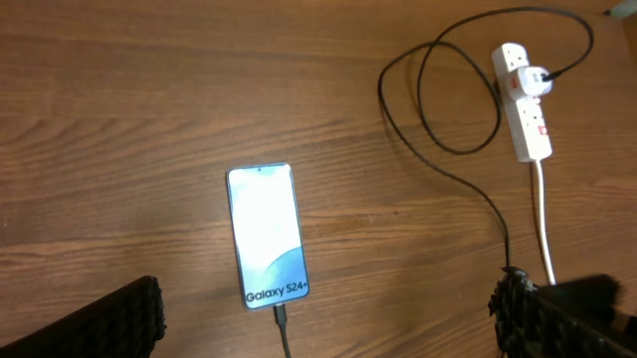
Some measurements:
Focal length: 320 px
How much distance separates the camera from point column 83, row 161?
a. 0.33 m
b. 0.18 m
a
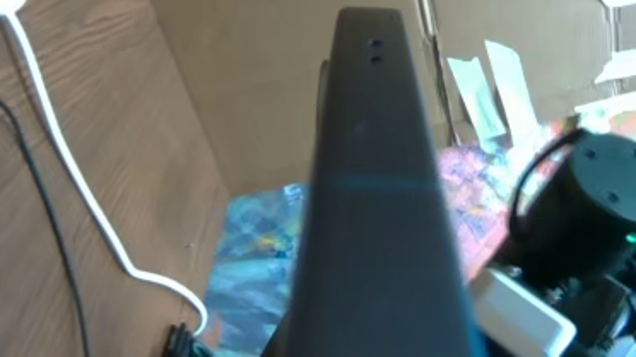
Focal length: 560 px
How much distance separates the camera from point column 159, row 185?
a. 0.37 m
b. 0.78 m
b
